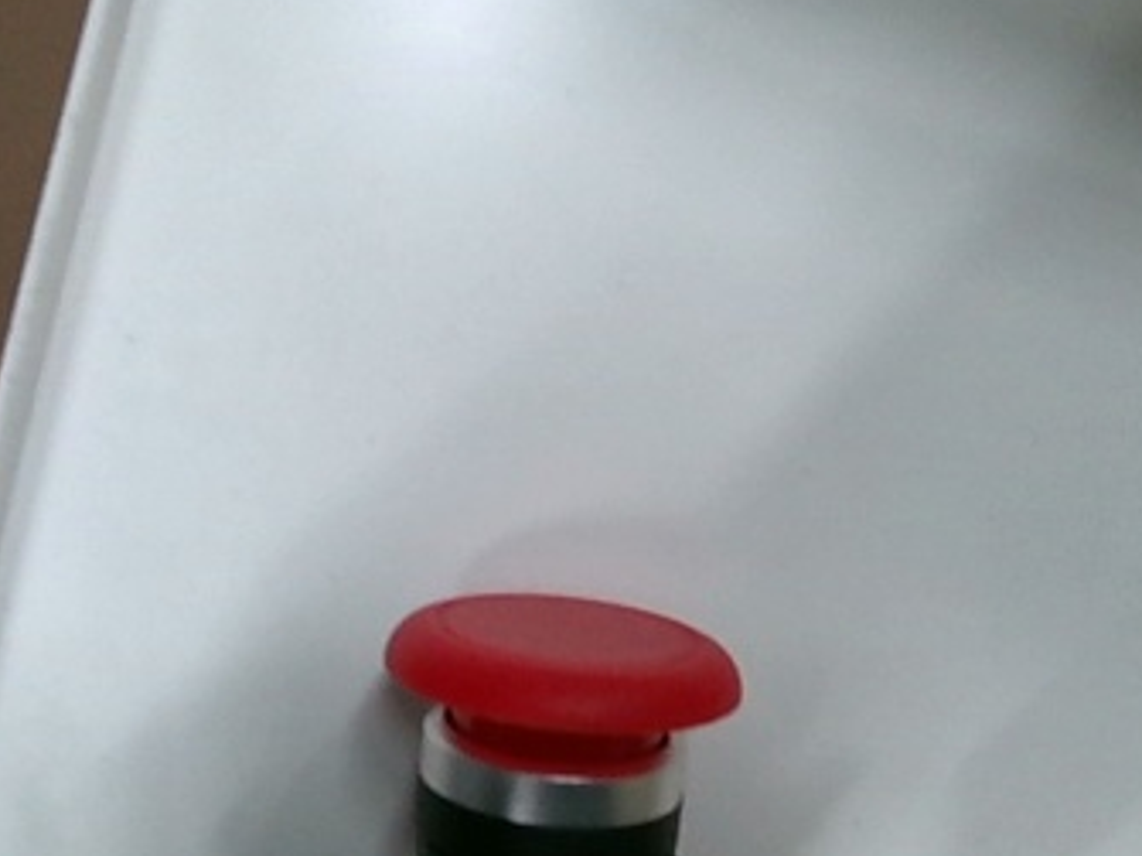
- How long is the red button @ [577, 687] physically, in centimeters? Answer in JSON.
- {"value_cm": 5.2}
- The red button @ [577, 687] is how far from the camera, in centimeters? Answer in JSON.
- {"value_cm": 18.3}
